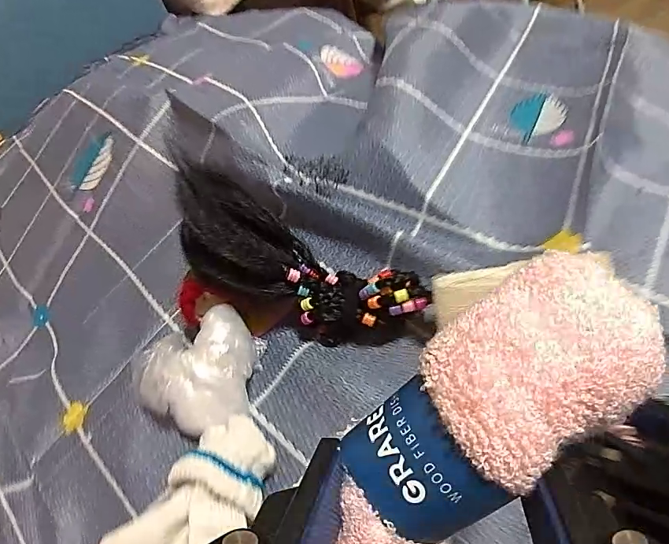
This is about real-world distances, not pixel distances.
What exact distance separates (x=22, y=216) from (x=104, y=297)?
0.820 feet

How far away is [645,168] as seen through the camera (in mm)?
332

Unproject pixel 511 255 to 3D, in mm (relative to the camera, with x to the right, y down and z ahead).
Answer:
(116, -12, 305)

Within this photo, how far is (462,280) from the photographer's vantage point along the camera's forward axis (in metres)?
0.271

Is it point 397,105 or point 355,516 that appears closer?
point 355,516

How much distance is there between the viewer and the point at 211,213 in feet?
0.938

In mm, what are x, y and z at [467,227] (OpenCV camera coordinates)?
(94, -33, 334)

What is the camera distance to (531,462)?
0.277ft

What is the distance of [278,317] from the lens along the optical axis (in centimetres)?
32.2

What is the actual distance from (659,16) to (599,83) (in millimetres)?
1757

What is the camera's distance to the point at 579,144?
345 mm

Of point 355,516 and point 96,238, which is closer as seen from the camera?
point 355,516

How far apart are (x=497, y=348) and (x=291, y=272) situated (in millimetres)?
206

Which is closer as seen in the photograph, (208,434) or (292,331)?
(208,434)

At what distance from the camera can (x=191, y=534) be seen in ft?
0.714

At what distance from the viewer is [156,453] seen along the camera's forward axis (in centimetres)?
29.0

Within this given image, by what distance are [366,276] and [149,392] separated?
0.546ft

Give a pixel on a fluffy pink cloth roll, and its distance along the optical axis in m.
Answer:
[537,369], 0.089 m
